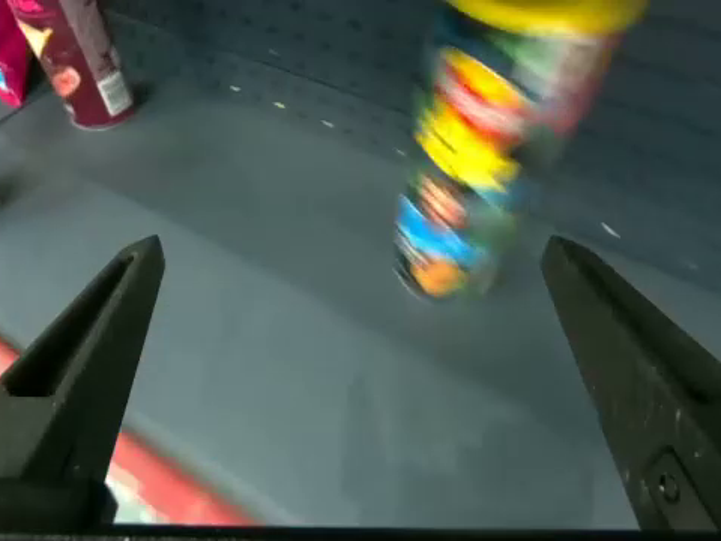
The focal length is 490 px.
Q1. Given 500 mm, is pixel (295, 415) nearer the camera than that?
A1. yes

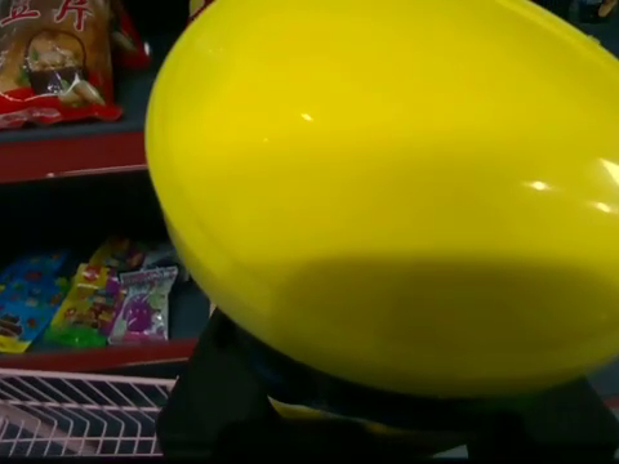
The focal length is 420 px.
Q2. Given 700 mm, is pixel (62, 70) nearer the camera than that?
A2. yes

